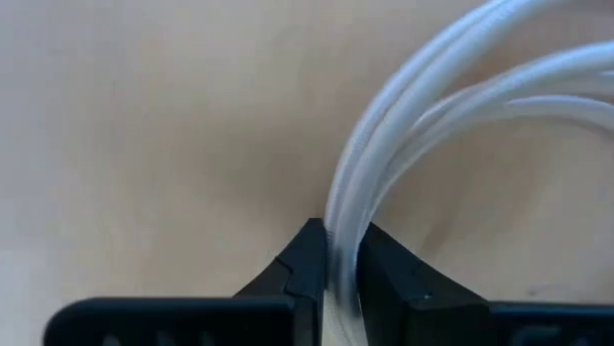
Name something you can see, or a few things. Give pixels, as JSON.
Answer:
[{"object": "white strands", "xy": [385, 174]}]

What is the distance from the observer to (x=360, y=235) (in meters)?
0.093

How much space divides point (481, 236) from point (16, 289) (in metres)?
0.181

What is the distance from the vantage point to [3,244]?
12.6cm

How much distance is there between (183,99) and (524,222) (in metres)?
0.120

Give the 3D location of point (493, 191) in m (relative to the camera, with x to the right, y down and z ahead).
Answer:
(0.062, 0.006, 0.107)

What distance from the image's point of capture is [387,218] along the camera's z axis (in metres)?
0.112

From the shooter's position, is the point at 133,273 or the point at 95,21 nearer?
the point at 95,21

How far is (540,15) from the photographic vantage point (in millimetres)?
94

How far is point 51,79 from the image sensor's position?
106mm

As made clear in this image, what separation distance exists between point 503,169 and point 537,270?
4.0 cm

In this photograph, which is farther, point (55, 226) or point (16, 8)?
point (55, 226)

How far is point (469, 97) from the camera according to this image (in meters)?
0.100

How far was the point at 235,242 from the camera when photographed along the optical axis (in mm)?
119

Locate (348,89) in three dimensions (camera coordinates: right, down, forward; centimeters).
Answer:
(1.3, -2.6, 10.1)

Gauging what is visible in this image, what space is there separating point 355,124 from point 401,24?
0.104 ft

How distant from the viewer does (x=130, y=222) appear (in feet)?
0.391
